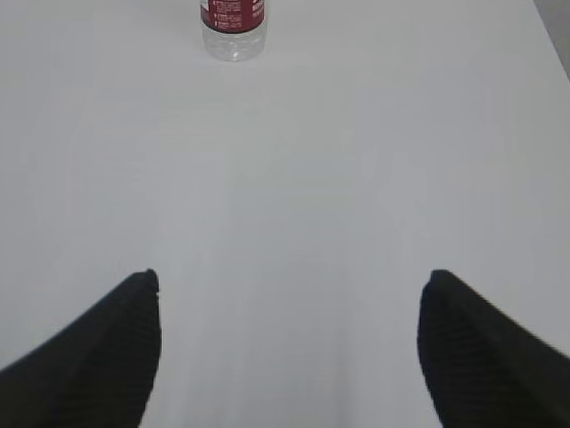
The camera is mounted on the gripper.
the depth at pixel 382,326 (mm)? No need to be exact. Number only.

347

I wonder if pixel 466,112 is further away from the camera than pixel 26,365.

yes

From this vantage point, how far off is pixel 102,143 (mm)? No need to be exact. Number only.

431

